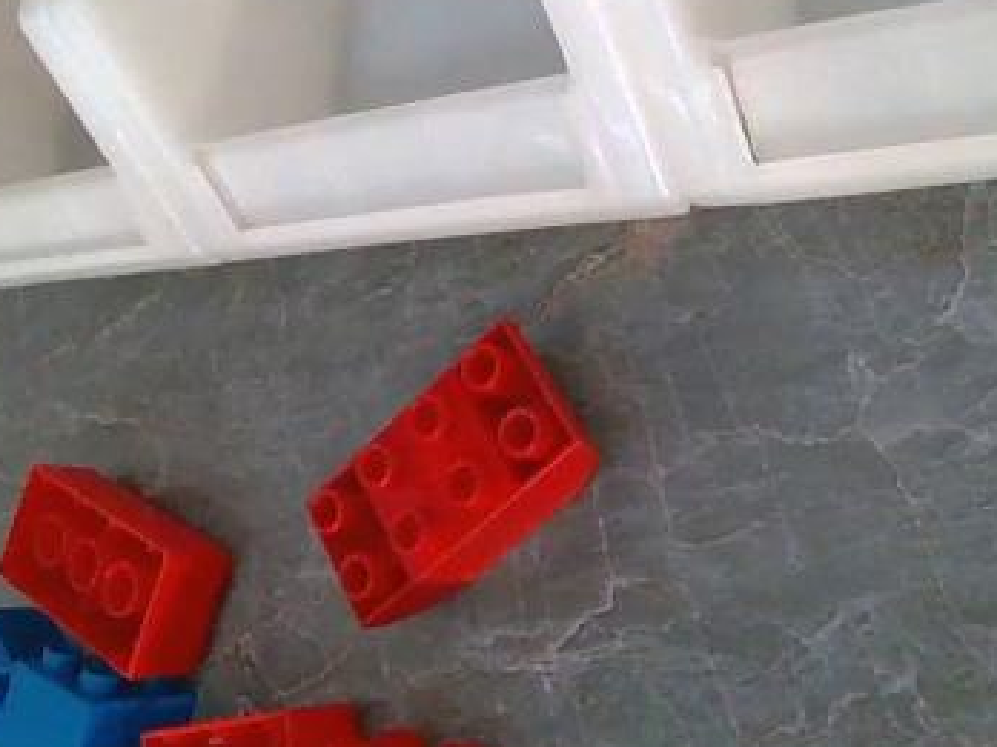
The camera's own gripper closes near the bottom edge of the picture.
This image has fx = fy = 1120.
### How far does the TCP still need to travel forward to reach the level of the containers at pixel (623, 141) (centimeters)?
11.3 cm

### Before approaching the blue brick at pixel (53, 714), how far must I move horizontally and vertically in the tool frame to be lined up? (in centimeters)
Left: 10.9 cm / down: 12.4 cm

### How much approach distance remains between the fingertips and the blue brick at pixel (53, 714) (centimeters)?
12.4 cm

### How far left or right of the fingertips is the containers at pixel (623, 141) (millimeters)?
Right: 17 mm

